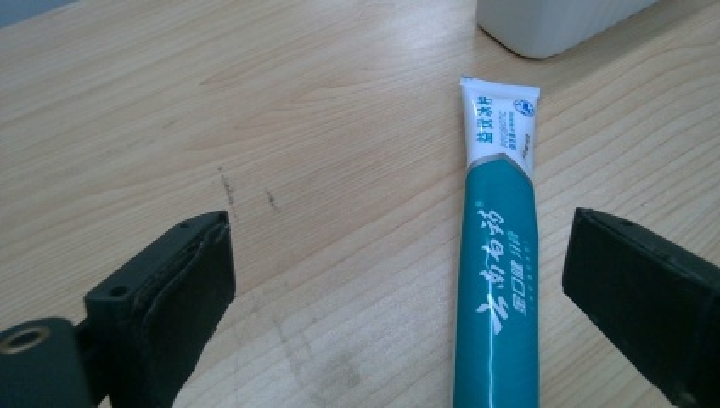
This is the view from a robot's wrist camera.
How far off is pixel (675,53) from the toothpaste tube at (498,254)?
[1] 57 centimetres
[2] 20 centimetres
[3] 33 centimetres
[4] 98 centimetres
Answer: 2
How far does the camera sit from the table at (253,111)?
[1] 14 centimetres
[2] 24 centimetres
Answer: 2
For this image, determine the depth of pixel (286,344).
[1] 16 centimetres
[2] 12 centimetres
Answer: 1
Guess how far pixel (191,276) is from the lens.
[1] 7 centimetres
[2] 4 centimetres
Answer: 1
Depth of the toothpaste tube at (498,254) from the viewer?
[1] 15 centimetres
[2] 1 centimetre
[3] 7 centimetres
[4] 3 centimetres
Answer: 1
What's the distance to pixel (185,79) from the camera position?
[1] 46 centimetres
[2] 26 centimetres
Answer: 2
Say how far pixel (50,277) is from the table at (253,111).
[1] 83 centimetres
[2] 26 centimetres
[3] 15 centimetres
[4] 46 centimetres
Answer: 3
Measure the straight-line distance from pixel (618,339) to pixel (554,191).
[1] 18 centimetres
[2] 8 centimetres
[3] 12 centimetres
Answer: 3
